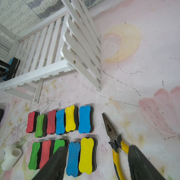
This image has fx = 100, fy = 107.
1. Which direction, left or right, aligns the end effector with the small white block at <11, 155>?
left
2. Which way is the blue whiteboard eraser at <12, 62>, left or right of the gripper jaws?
left
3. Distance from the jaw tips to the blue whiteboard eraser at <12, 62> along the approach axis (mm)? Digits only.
252
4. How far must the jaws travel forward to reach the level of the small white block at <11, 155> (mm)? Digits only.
160
